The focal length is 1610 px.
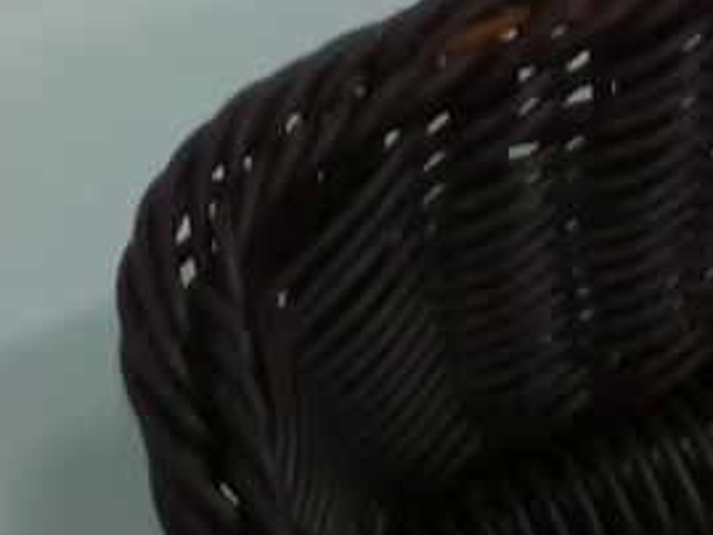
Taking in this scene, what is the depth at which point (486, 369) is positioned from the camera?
361mm

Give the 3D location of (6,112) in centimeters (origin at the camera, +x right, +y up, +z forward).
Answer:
(-9.3, 4.1, 42.6)

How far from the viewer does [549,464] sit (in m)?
0.382

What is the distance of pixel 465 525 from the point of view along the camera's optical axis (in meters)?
0.376

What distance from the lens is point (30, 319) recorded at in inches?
15.73

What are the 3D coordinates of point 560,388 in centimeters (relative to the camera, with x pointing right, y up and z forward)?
(4.6, -2.8, 37.5)

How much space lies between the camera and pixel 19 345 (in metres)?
0.396

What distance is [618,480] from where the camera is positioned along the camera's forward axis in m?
0.378

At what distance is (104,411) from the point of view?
0.390 metres

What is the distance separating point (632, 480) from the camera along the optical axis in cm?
37.7

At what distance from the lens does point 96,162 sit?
0.418m
